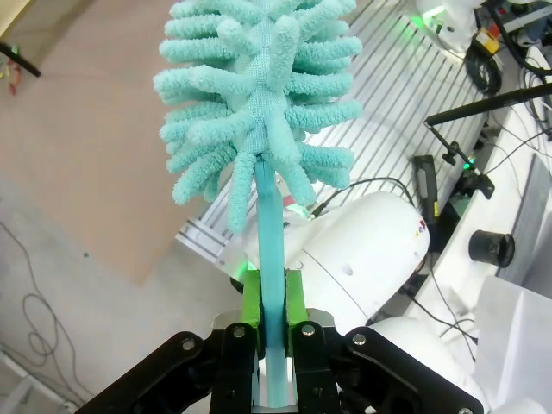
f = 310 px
depth to point [193, 291]: 138.9 cm.
depth to point [149, 153]: 48.0 cm.
depth to point [358, 189]: 71.3 cm.
